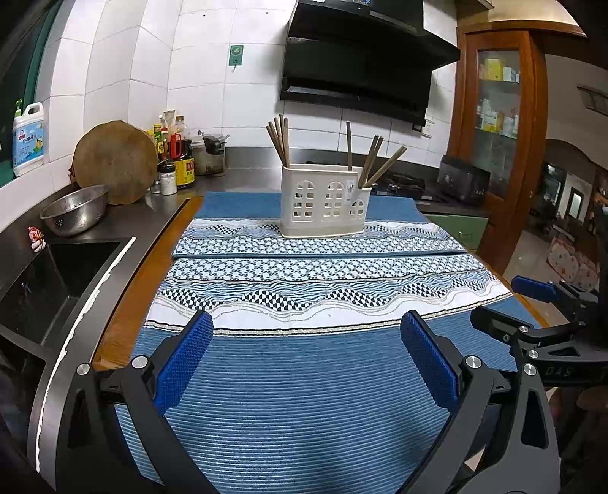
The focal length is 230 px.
(1) How far back from the lens is point (226,171)?
Solution: 43.0 in
(2) Of the two, point (492,205) and the white utensil holder located at (323,201), which is closest to the camera?
Solution: the white utensil holder located at (323,201)
(3) Which has the larger depth value, the bench located at (125,304) or the blue striped cloth located at (304,418)?
Solution: the bench
(4) what depth is point (106,241) at
Solution: 16.7 in
(5) Guess how far point (334,289) is from the lens.
Solution: 14.0 in
